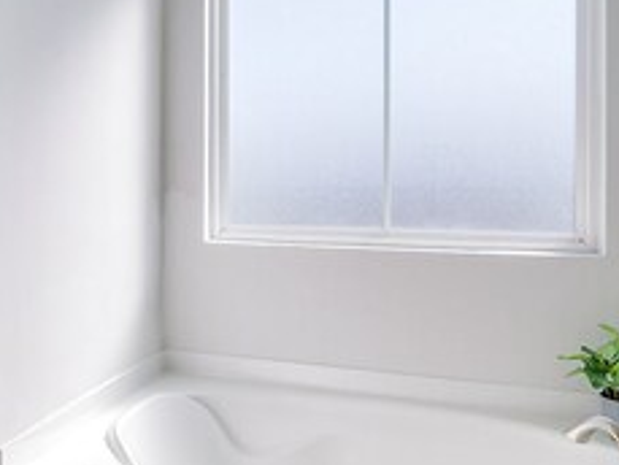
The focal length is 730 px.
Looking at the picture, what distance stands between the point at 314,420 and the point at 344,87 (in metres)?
1.08

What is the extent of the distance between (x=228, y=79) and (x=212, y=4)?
0.27 meters

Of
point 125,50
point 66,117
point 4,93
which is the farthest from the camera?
point 125,50

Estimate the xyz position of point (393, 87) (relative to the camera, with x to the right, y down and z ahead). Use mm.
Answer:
(241, -477, 2525)

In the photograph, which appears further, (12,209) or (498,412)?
(498,412)

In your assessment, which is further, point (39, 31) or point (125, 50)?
point (125, 50)

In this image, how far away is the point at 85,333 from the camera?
79.4 inches

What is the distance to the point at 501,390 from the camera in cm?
244

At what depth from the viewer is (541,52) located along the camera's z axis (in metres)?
2.45

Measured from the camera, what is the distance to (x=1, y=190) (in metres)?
1.57

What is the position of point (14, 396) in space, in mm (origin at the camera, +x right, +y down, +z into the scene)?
(-703, 393, 1654)

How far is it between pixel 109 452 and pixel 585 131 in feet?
5.45

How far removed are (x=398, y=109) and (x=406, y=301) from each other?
2.03ft

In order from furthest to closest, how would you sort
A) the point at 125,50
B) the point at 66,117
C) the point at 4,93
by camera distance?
the point at 125,50 > the point at 66,117 > the point at 4,93

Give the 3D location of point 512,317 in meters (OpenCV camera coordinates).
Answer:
(0.56, 0.25, 2.43)

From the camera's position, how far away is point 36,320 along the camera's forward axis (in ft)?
5.74

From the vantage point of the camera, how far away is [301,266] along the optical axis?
251 centimetres

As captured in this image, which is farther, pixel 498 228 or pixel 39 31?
pixel 498 228

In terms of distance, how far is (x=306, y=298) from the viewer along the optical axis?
2.52 m

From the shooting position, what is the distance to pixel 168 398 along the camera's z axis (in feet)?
7.45

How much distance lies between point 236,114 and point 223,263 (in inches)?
21.0

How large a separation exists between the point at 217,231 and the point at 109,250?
0.54m

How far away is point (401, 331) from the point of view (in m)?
2.48
